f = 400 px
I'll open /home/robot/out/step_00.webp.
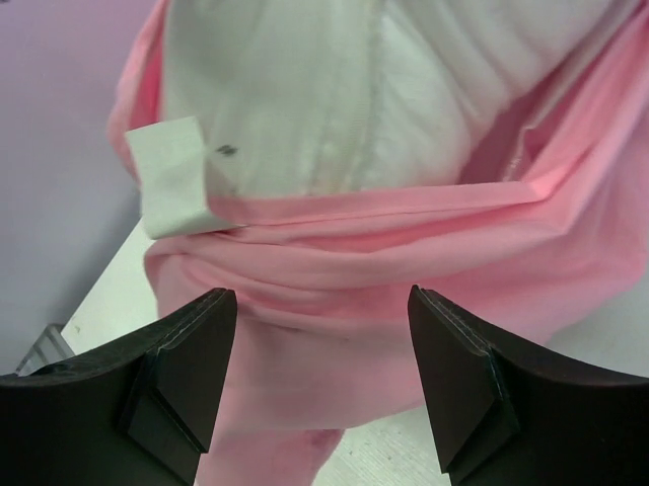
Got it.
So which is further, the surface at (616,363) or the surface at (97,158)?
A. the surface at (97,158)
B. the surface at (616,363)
A. the surface at (97,158)
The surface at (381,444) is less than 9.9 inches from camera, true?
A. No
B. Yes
A. No
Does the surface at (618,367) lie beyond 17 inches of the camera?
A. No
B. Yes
A. No
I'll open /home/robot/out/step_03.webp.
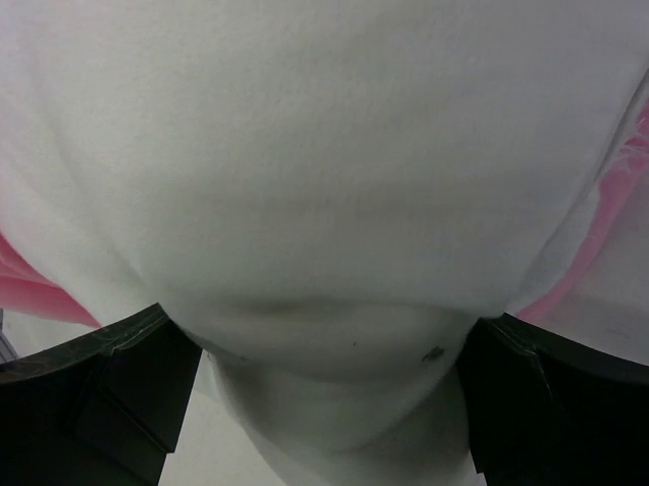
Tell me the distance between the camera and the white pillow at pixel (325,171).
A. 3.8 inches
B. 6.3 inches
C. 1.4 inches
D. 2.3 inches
A. 3.8 inches
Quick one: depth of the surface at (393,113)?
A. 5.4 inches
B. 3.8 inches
B. 3.8 inches
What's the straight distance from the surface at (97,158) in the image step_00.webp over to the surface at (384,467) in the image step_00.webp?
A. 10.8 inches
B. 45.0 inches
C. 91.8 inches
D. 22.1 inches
D. 22.1 inches
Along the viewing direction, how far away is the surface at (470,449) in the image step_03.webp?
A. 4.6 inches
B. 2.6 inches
A. 4.6 inches
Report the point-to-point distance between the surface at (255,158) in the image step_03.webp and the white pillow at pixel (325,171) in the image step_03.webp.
0.7 inches
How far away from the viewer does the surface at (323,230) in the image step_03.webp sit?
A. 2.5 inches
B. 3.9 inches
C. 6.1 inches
B. 3.9 inches
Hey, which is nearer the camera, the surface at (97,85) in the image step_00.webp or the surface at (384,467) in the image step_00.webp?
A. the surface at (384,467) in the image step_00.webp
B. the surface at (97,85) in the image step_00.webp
A. the surface at (384,467) in the image step_00.webp
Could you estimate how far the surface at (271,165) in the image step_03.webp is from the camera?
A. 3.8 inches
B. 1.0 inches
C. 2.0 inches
A. 3.8 inches
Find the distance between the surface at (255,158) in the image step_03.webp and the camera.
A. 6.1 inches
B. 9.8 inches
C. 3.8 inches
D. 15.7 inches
C. 3.8 inches
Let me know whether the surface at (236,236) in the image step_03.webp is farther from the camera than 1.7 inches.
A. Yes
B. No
A. Yes
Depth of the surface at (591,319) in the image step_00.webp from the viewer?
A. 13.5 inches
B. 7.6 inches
A. 13.5 inches
